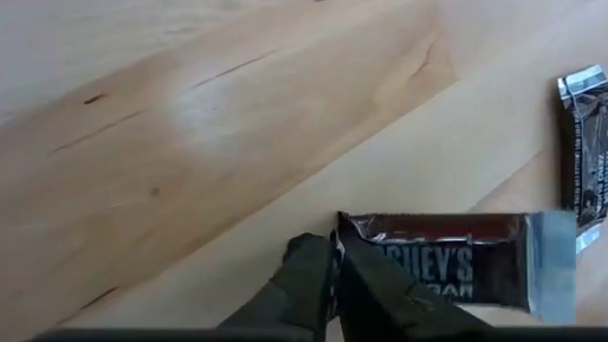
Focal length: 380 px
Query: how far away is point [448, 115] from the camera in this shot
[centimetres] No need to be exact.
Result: 10 cm
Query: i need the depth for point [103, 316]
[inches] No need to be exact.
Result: 3 in
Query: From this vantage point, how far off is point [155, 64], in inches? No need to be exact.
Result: 3 in
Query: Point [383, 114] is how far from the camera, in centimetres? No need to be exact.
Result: 10 cm
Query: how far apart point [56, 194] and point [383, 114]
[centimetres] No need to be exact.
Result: 7 cm
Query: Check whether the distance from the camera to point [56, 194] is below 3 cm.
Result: no
